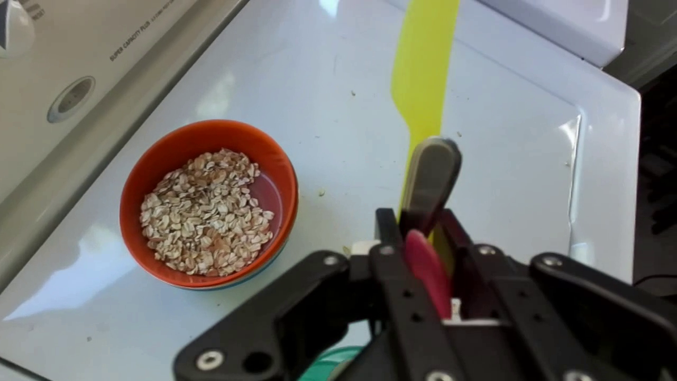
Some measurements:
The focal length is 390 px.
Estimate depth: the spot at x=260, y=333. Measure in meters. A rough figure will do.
0.09 m
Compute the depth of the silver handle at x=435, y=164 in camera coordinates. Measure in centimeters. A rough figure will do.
15 cm
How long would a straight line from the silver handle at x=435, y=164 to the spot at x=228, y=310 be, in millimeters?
236 mm
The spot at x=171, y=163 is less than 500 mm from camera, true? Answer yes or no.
Yes
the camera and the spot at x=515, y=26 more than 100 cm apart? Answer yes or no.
No
